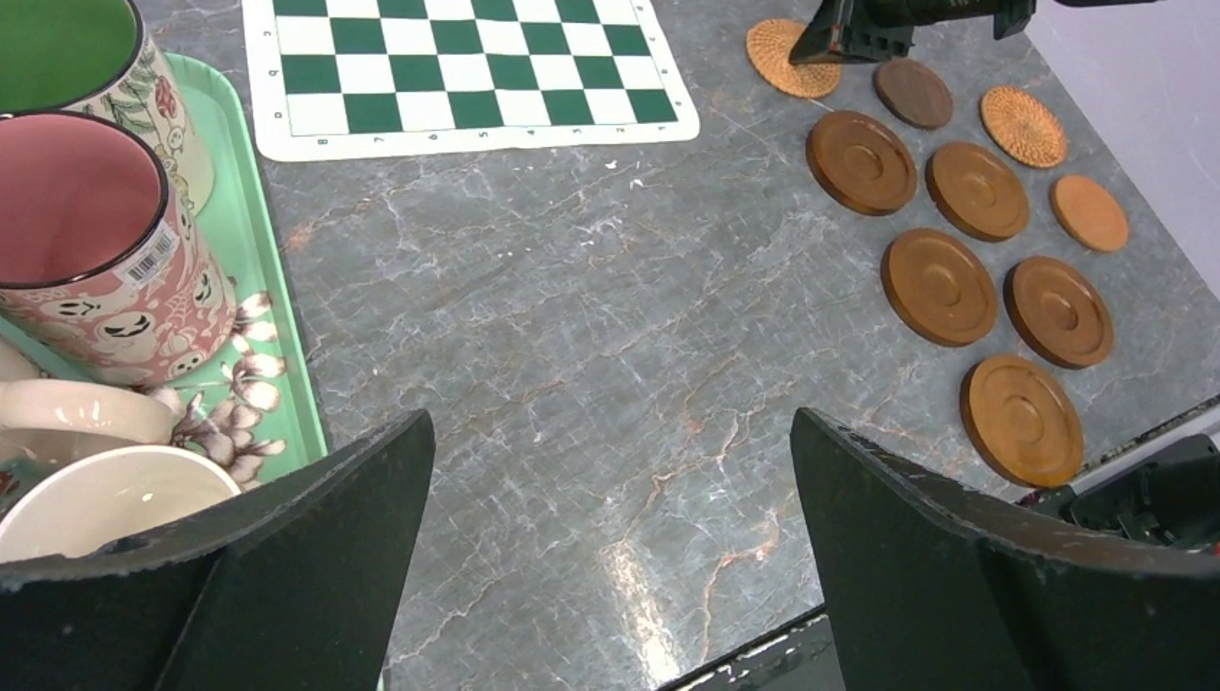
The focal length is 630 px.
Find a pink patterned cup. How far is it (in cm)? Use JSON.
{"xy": [115, 288], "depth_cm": 25.4}
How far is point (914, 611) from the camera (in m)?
0.089
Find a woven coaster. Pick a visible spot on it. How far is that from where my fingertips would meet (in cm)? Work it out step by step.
Where the fingertips would meet: pixel (611, 425), depth ~ 14.9 cm
Woven coaster: pixel (1019, 121), depth ~ 66.2 cm
Forward = object depth - fingertip depth = 66.2 - 14.9 = 51.3 cm
Right of the fingertips ~ 43.0 cm
Down from the fingertips ~ -26.2 cm
Distance = sqrt(forward**2 + right**2 + down**2) = sqrt(51.3**2 + 43.0**2 + (-26.2)**2) = 71.9 cm
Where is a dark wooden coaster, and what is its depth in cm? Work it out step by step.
Pixel: (858, 154)
Opposite edges: (818, 120), (903, 205)
Apparent span = sqrt((903 - 818)**2 + (205 - 120)**2) = 120 px
Real span ~ 10.7 cm
Depth = focal length * real span / apparent span = 630 * 10.7 / 120 = 56.2 cm
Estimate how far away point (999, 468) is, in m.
0.474
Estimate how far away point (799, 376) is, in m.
0.462
